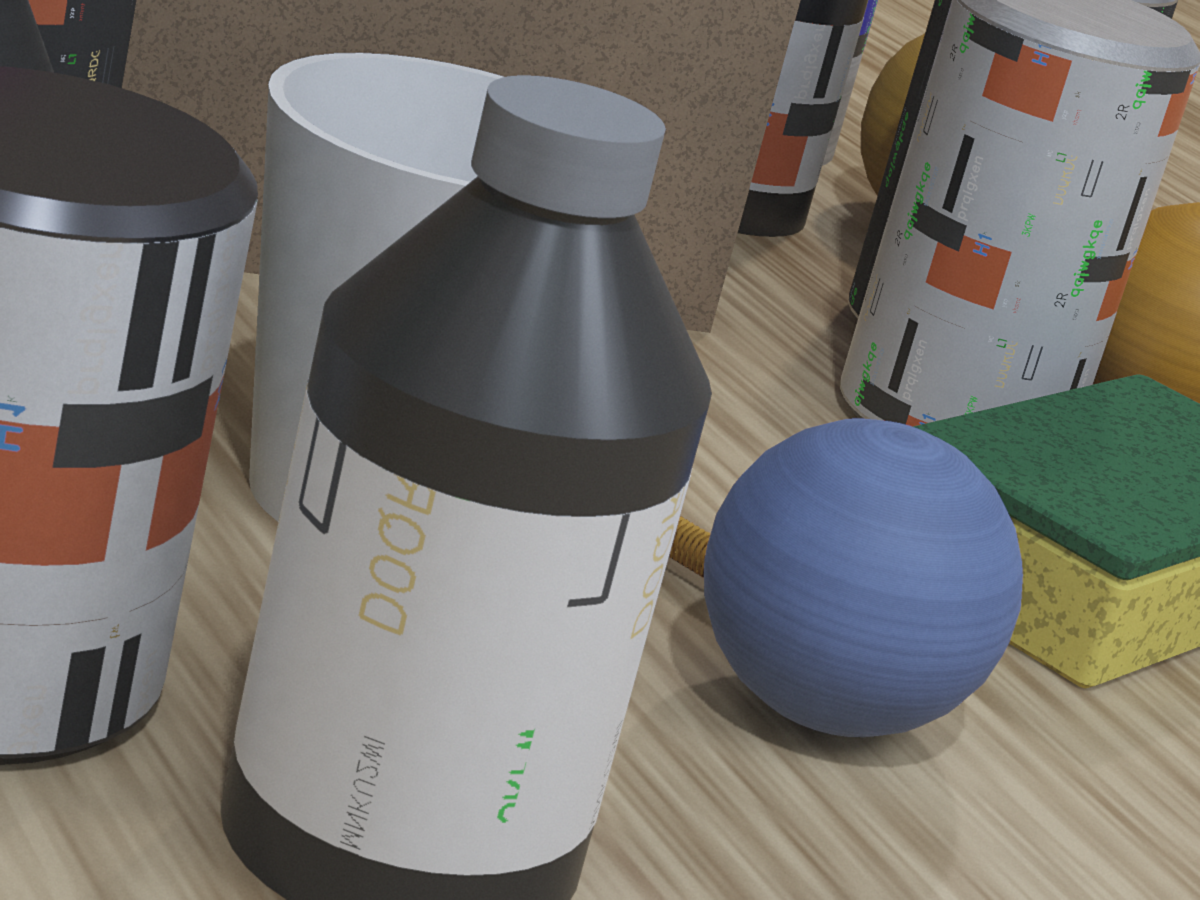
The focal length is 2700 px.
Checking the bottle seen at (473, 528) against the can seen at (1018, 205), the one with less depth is the bottle.
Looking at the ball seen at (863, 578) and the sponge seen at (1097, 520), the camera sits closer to the ball.
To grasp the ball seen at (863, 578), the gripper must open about 6.5 cm.
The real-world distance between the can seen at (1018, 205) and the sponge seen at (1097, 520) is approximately 10.5 cm.
